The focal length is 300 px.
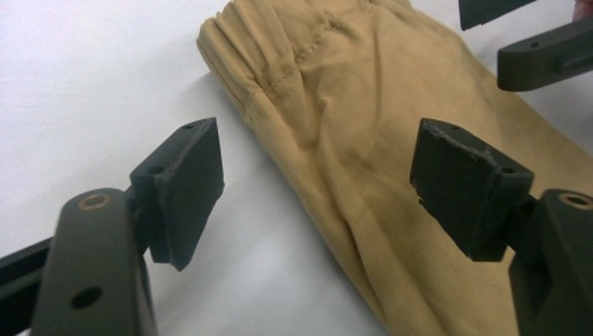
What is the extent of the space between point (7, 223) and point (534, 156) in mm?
252

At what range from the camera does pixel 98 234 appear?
0.200 ft

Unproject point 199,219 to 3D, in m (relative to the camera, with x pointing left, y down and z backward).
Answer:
(0.029, 0.015, -0.090)

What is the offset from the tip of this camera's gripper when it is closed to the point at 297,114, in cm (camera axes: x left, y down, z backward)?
(0.5, -1.5, -0.1)

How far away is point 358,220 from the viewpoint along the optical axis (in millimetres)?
102

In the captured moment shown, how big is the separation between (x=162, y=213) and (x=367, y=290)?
80 mm

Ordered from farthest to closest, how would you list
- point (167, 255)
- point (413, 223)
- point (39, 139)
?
point (39, 139) → point (413, 223) → point (167, 255)

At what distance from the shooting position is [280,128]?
0.360ft

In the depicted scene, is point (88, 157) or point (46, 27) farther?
point (46, 27)

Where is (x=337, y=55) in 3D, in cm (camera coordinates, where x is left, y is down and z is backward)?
(-1.5, -4.1, -10.9)

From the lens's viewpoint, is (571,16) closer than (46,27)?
No

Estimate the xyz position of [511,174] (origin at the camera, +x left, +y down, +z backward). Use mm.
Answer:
(-50, 1, -70)

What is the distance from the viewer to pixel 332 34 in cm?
11.0

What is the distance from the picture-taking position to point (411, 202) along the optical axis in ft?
0.339

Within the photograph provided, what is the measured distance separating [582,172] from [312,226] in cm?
16.4

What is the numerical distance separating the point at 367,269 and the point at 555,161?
15.1 cm

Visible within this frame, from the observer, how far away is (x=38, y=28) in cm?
14.4

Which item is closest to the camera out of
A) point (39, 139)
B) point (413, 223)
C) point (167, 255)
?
point (167, 255)

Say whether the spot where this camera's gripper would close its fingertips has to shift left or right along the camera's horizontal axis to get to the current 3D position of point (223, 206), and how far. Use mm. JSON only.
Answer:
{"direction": "left", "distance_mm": 36}

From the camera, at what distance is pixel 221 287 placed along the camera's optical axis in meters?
0.117

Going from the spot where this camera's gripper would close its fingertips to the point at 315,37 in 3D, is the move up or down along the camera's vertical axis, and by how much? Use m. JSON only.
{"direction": "up", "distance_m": 0.043}

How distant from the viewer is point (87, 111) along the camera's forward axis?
13.3cm

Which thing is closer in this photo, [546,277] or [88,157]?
[546,277]

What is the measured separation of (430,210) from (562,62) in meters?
0.087

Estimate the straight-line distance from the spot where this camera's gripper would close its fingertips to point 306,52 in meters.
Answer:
0.037

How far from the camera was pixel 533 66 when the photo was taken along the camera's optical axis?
0.120m

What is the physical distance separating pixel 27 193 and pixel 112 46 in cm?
7.9
